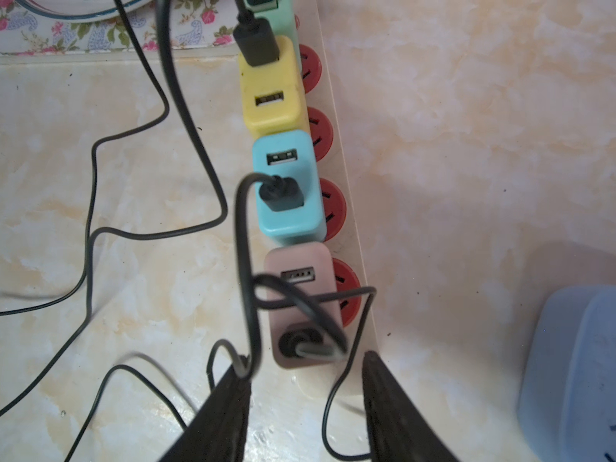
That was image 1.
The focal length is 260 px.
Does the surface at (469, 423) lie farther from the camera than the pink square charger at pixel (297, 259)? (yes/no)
yes
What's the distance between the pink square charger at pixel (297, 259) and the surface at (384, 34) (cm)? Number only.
19.9
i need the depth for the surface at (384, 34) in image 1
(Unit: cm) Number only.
20.3
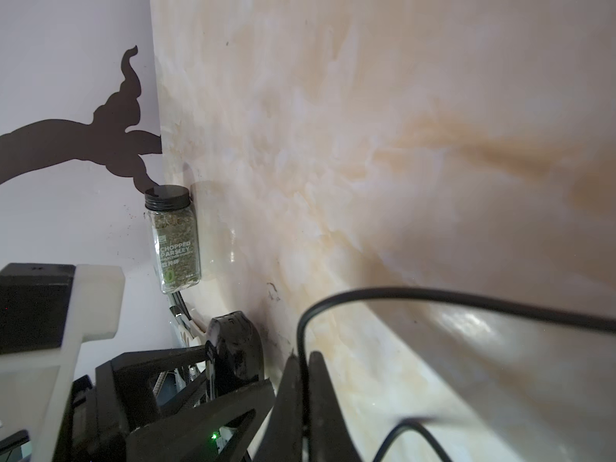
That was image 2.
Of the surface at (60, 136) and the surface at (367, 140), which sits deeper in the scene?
surface at (60, 136)
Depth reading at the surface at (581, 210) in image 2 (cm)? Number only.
5.6
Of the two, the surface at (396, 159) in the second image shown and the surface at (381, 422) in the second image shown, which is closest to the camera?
surface at (396, 159) in the second image shown
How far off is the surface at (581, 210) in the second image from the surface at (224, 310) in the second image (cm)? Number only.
26.4
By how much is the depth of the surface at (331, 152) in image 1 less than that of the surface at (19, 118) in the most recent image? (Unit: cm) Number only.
14.7
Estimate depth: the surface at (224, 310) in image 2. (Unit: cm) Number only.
26.4
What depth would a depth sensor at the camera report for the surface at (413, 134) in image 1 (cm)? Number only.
18.8
